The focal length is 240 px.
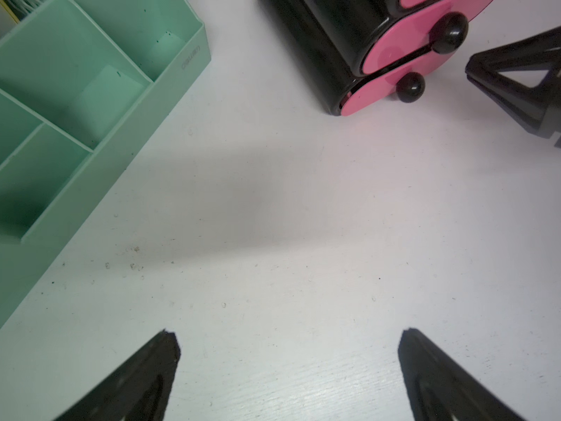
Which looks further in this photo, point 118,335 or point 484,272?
point 484,272

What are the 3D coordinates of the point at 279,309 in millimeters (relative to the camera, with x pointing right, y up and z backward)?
(0, -92, -234)

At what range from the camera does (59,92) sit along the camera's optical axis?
0.708 ft

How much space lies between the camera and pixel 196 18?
243mm

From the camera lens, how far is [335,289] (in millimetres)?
244

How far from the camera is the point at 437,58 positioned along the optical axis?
0.25 metres

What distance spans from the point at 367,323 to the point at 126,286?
0.24m

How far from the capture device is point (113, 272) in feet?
0.74

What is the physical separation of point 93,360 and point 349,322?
23.3 cm

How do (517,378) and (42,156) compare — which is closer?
(42,156)

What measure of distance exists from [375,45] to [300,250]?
7.17 inches

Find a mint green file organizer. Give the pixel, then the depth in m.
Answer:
(103,120), 0.231 m

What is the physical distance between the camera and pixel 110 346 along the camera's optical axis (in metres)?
0.21

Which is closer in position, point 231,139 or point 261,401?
point 261,401

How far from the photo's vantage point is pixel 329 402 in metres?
0.22

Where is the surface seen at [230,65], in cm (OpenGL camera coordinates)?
(-6.0, 16.5, -28.6)

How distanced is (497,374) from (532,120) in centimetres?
24.1

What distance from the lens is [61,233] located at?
0.21 meters
